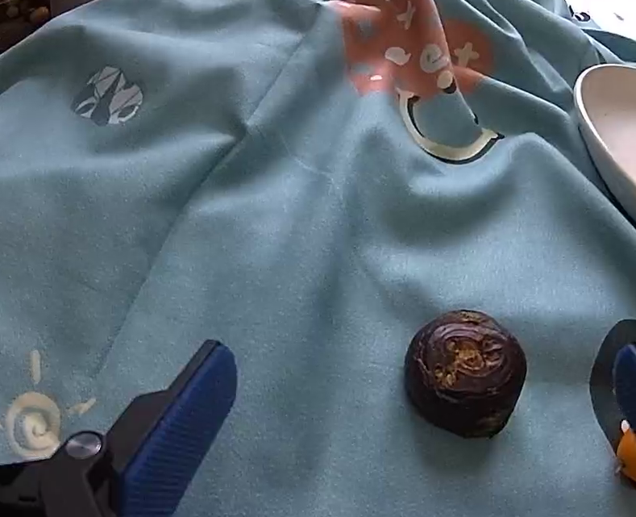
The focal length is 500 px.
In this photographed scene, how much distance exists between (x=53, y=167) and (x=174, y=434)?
0.518 ft

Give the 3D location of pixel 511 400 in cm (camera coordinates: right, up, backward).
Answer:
(6.5, -5.1, -15.9)

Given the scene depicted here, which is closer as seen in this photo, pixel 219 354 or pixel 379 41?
pixel 219 354

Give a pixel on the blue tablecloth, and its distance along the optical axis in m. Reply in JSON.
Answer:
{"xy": [182, 194], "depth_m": 0.209}

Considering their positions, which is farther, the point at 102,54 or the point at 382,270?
the point at 102,54

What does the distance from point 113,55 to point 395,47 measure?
6.89 inches

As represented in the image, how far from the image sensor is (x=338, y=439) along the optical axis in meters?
0.161

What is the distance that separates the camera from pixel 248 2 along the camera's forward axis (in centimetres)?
28.0

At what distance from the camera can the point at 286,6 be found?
27.5cm

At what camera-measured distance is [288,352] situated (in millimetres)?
174

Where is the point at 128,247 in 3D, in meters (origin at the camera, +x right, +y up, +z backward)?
(-0.078, 0.003, -0.191)

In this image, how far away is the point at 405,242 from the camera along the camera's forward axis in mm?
215

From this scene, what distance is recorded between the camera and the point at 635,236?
20.6 cm

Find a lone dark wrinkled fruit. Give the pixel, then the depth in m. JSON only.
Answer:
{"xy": [466, 384], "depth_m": 0.159}

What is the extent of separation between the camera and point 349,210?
208mm

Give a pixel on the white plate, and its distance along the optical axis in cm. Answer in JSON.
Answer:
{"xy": [617, 122], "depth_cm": 30.7}

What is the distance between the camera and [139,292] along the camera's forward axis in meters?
0.185

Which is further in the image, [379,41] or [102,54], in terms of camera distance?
[379,41]

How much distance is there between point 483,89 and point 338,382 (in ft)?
0.722

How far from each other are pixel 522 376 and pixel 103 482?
0.141 m
